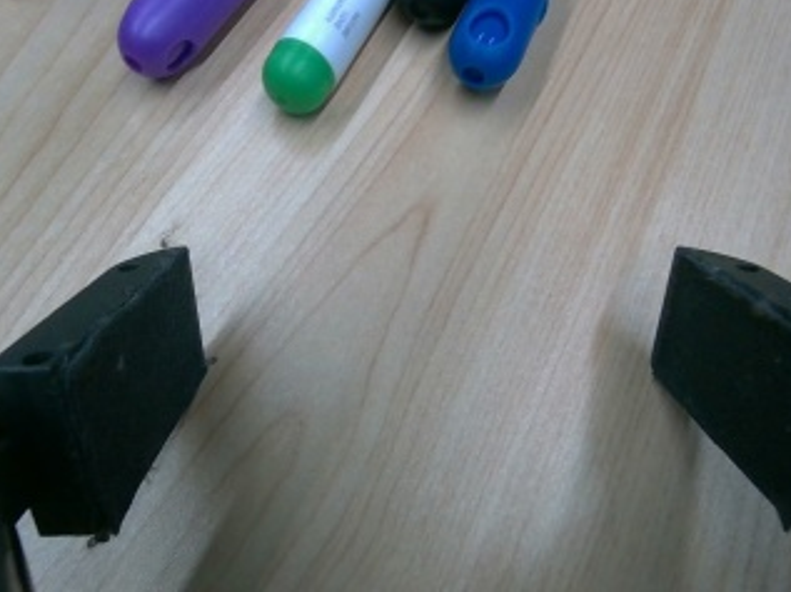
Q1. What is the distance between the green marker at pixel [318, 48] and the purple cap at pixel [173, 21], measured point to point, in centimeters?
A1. 3 cm

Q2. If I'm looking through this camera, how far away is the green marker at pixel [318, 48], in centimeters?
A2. 11 cm

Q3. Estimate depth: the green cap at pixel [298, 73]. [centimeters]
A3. 11 cm

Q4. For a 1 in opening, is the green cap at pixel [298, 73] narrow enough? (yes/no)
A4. Yes

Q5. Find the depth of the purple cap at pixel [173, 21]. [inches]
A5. 5 in

